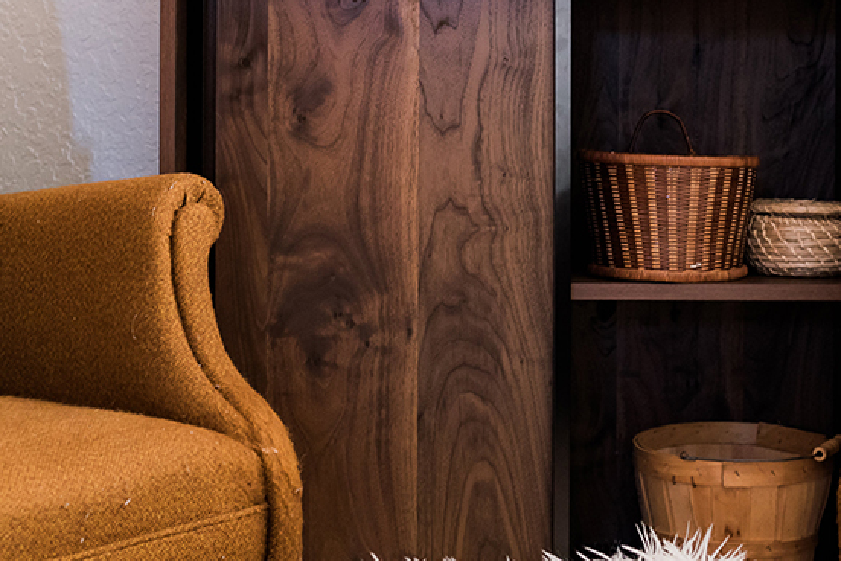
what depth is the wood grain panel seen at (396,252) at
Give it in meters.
Its depth is about 1.96 meters.
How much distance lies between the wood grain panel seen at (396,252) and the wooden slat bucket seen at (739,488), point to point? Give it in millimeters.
It comes to 491 millimeters.
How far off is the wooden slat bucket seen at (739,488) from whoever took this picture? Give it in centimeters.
193 centimeters or so.
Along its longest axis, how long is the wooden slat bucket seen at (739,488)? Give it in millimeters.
It's 229 millimeters long.
